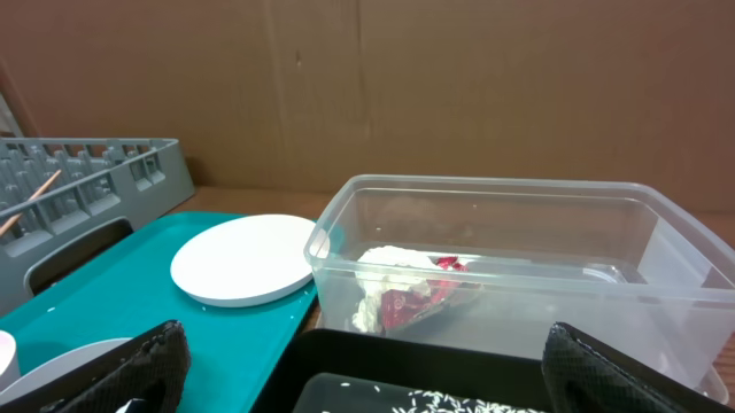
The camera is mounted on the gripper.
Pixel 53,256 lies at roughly 44.8 cm from the camera.
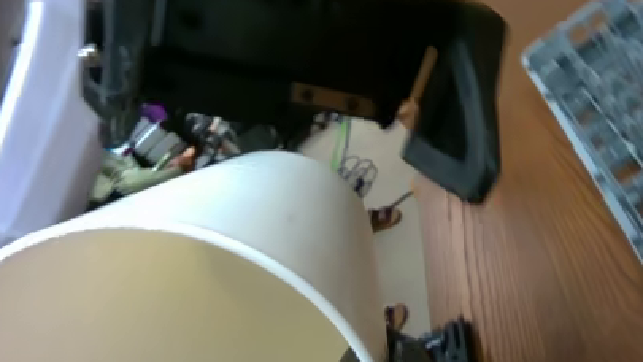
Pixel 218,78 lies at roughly 19.2 cm from the camera.
